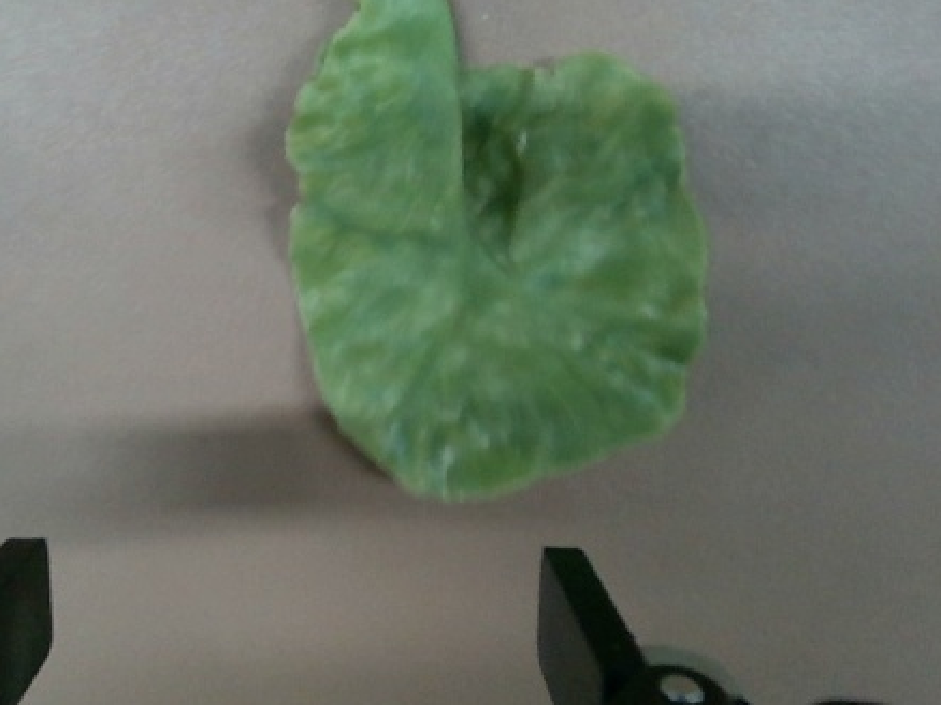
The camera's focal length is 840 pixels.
Q1. How far from the camera would you say the crinkled green lettuce is? Use mm.
A1. 215mm, roughly.

Q2. Operator check: the crinkled green lettuce left or right of TCP?
A2. My answer: right.

Q3. In the gripper's own coordinates, how far up or down is the crinkled green lettuce from its approach axis? Use mm.
A3. 67mm up.

